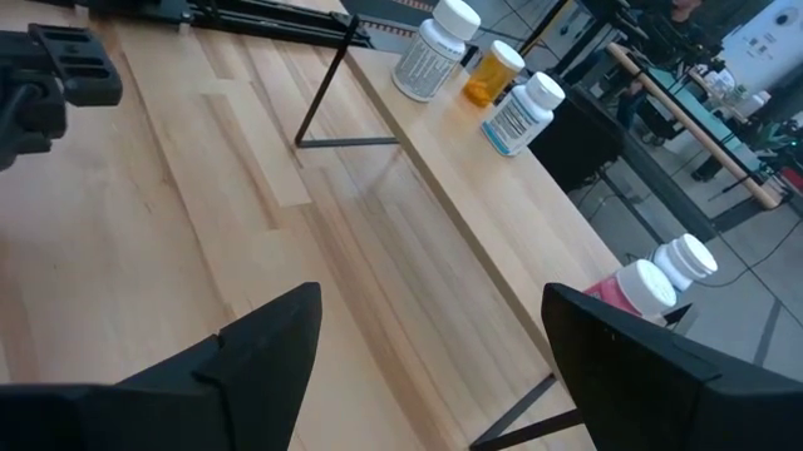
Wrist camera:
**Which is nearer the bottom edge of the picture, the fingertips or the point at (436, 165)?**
The fingertips are closer to the bottom edge than the point at (436, 165).

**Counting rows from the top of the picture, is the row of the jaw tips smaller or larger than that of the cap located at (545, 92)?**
The row number is larger for the jaw tips.

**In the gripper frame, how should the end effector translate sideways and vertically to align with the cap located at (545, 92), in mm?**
Aligning the claw with the cap located at (545, 92) in the gripper's own frame takes 136 millimetres to the right and 41 millimetres up.

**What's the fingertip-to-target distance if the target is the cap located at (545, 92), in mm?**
Estimated at 361 millimetres.

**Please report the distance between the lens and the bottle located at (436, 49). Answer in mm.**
390 millimetres or so.

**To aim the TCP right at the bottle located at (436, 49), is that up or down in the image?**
Go up to aim at the bottle located at (436, 49).

